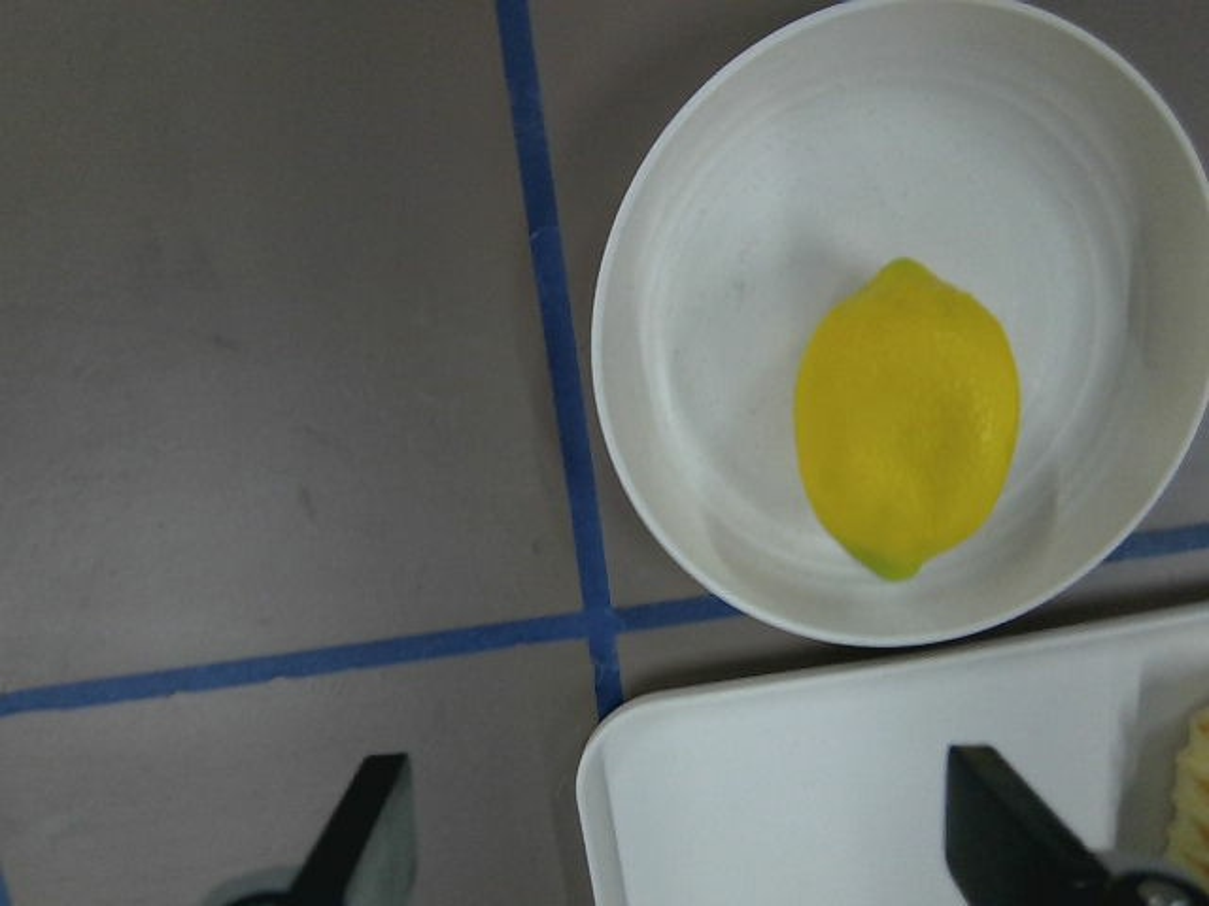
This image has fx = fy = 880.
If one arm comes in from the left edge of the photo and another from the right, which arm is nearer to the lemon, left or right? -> right
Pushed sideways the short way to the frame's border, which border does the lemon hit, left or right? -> right
